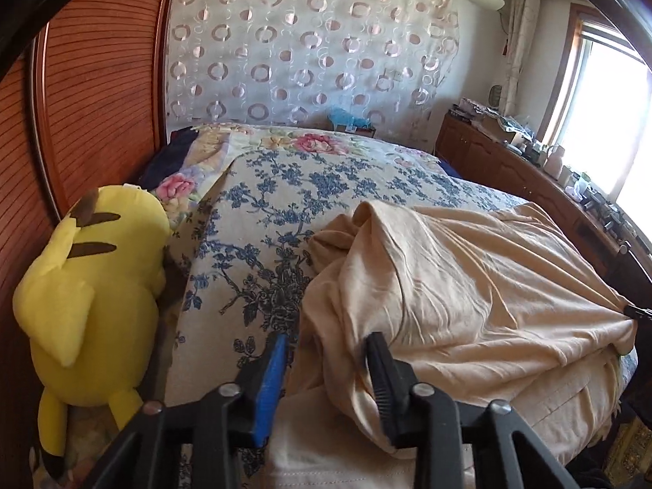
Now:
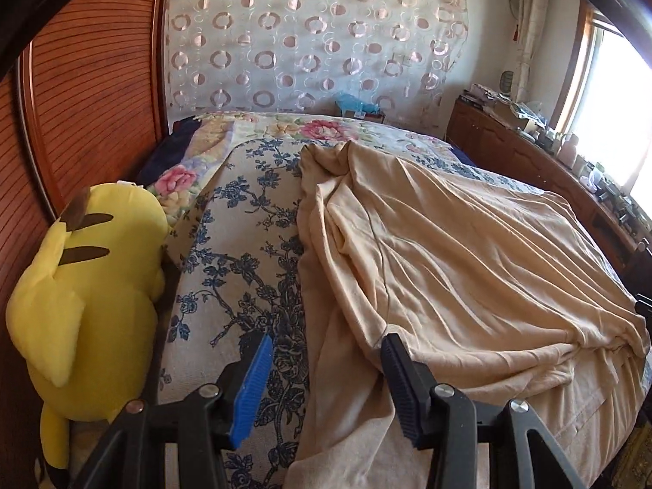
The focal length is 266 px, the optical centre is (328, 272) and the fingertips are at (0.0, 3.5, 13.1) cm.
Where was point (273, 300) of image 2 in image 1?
[271, 280]
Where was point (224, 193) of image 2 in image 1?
[229, 196]
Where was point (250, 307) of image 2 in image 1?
[252, 284]
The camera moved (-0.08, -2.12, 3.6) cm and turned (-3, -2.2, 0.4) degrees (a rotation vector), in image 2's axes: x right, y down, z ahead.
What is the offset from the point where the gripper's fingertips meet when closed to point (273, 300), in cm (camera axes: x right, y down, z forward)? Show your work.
Match in image 1: (271, 280)
Lens distortion: small
With the camera's turn undone = (271, 280) rotated by (3, 2.2, -0.4) degrees = (282, 266)
Disparity in y = 266 - 300 = -34 px
Pixels from centre = 266 - 272 = -6 px
Depth = (focal length * move down - pixels from centre * move ahead) / disparity = (266 * (-2.12) - (-6) * 3.6) / (-34) = (-563.92 - (-21.6)) / (-34) = -542.32 / (-34) = 16.0 cm
Right of the camera = (x - centre x) * depth / focal length = (273 - 328) * 16.0 / 266 = -3.3 cm
Down from the camera = (y - centre y) * depth / focal length = (300 - 272) * 16.0 / 266 = 1.7 cm
From the fingertips = (right, down, depth) - fingertips = (-3.3, 1.7, 16.0) - (0.0, 3.5, 13.1) = (-3.3, -1.8, 2.9) cm
If I closed now, would that point be between the fingertips? no
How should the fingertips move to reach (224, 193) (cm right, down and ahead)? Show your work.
Match in image 1: (229, 196)
Lens distortion: small
With the camera's turn undone = (229, 196) rotated by (3, 2.2, -0.4) degrees = (238, 183)
Disparity in x = 238 - 224 = 14 px
Pixels from centre = 238 - 328 = -90 px
Depth = (focal length * move right - pixels from centre * move ahead) / disparity = (266 * (-0.08) - (-90) * 3.6) / 14 = (-21.28 - (-324)) / 14 = 302.72 / 14 = 21.6 cm
Right of the camera: about -9.2 cm
Down from the camera: about -7.0 cm
From the fingertips = (right, down, depth) - fingertips = (-9.2, -7.0, 21.6) - (0.0, 3.5, 13.1) = (-9.2, -10.5, 8.5) cm
If I closed now, would that point be between the fingertips? no
